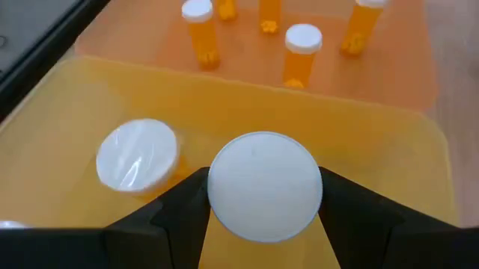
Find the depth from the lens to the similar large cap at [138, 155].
I'd say 12.9 centimetres.
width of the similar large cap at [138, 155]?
I'd estimate 4.4 centimetres.
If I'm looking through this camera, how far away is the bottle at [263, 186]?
Its depth is about 9.2 centimetres.
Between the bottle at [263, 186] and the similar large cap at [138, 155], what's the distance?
7.4 centimetres
